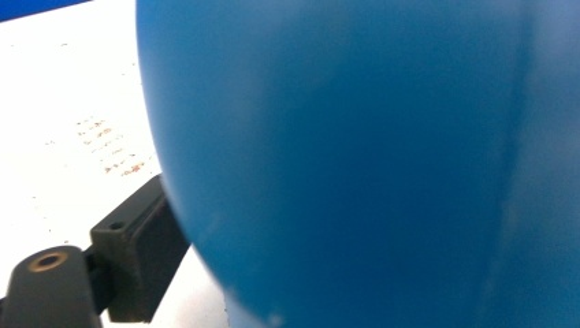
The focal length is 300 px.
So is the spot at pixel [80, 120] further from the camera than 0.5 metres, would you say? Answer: no
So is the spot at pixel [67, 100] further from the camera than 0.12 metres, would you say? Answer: yes
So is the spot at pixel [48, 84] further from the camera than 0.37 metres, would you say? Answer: no
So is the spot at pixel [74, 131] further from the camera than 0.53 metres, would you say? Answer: no
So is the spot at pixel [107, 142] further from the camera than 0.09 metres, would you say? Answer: yes
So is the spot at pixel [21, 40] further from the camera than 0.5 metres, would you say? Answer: no
